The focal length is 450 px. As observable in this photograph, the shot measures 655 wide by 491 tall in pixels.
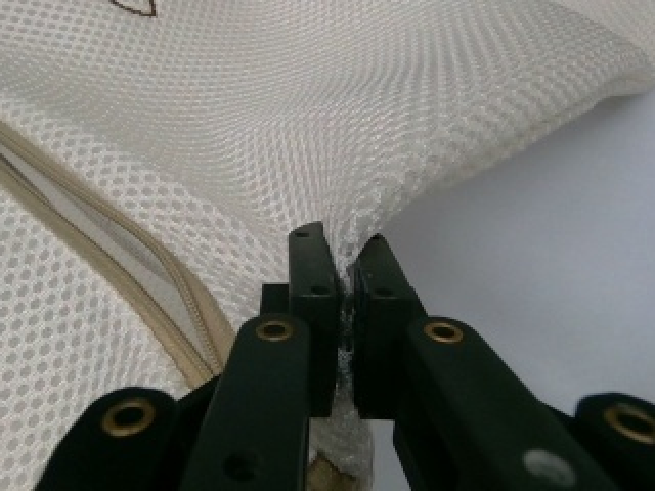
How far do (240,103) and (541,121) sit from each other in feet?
0.381

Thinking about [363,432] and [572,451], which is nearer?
[572,451]

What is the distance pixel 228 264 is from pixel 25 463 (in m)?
0.063

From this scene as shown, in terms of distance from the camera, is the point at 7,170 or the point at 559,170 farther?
the point at 559,170

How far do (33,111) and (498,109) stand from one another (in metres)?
0.145

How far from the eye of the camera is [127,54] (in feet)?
0.601

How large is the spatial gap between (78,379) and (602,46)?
0.603ft

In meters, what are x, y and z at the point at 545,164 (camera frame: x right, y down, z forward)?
(0.090, -0.034, 0.192)

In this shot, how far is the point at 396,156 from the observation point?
112 millimetres

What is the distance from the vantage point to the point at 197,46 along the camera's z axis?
0.198 m

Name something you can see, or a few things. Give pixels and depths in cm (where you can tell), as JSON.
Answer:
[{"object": "mesh", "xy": [373, 103]}, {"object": "zipper", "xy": [64, 224], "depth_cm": 13.3}]

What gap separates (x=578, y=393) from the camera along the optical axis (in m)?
0.148

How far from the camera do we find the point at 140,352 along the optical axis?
0.112 m

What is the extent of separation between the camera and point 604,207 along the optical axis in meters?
0.180

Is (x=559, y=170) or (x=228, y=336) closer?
(x=228, y=336)

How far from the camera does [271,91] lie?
0.191 meters

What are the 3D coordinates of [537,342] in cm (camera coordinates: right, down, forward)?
(7.1, 3.3, 15.7)

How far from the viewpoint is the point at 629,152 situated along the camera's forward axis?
0.192 metres
